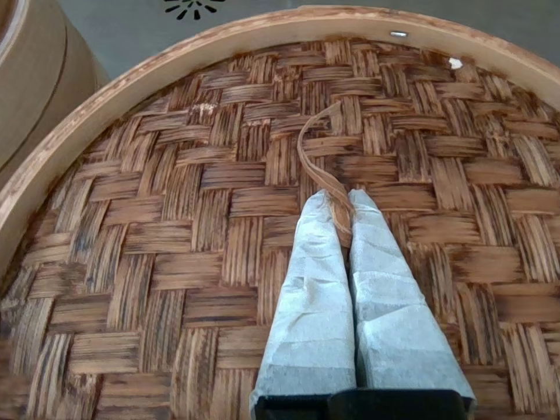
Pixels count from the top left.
camera depth of the point at (546, 236) (cm): 12.6
the point at (284, 188) distance from viewpoint (cm): 14.6
depth at the point at (474, 135) (cm): 15.5
distance from camera to the point at (503, 115) (cm): 16.0
the point at (503, 115)–the point at (546, 236) distance (cm): 6.2
